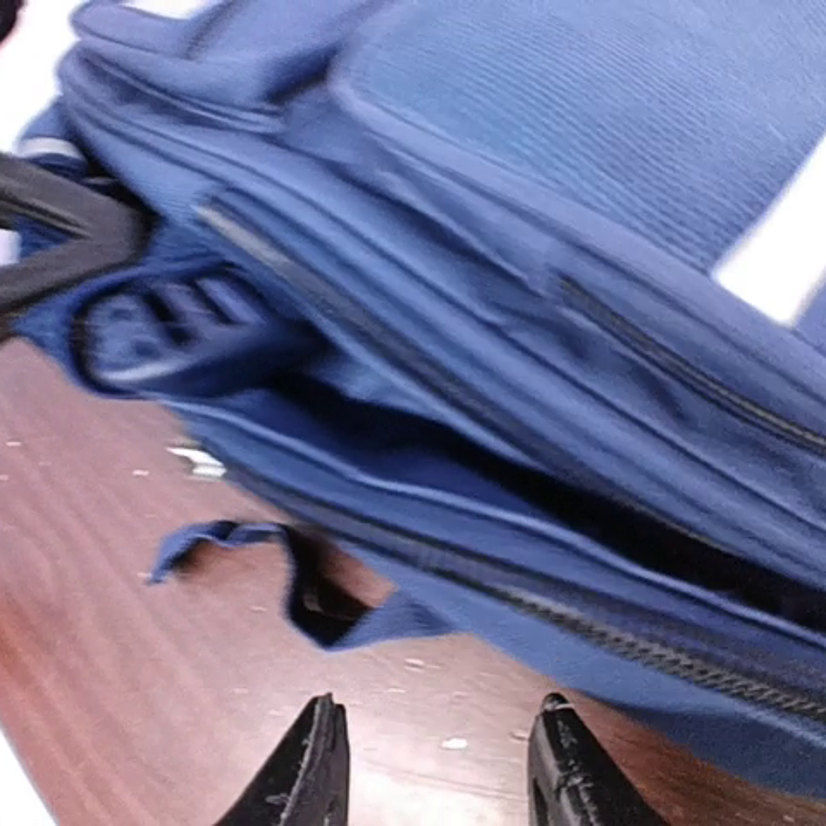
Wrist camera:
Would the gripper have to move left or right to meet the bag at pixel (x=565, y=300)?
right
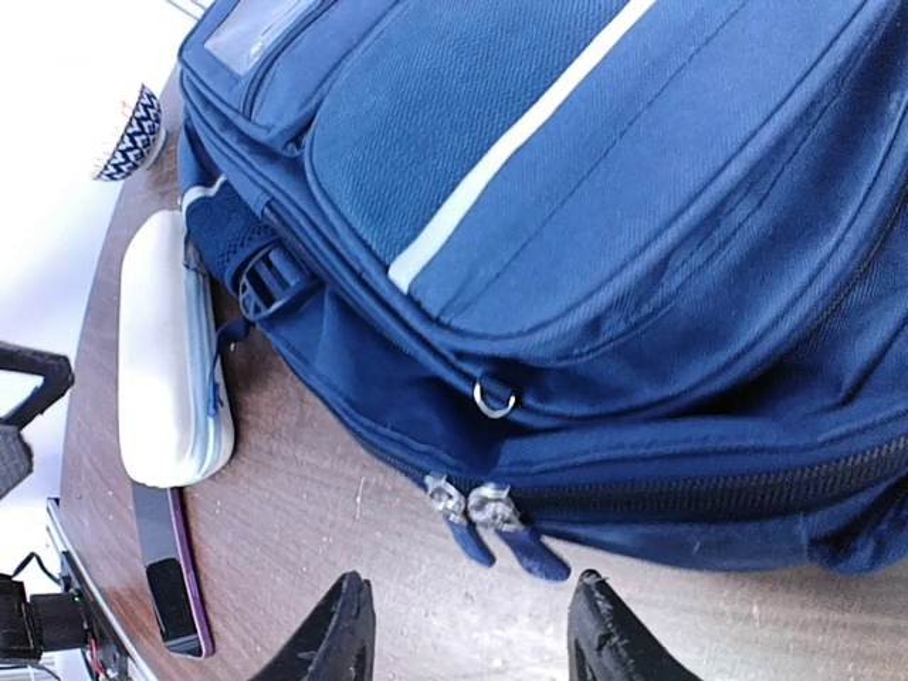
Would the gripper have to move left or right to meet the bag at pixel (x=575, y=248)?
right
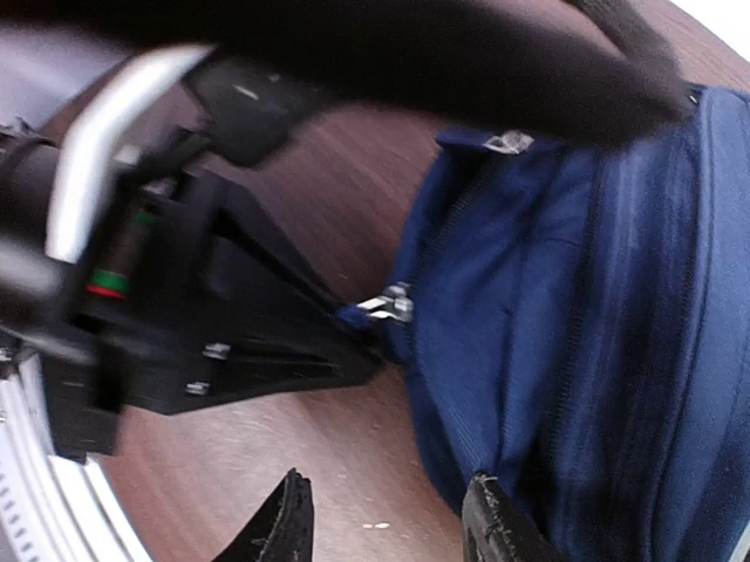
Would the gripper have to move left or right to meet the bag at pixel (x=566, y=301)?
right
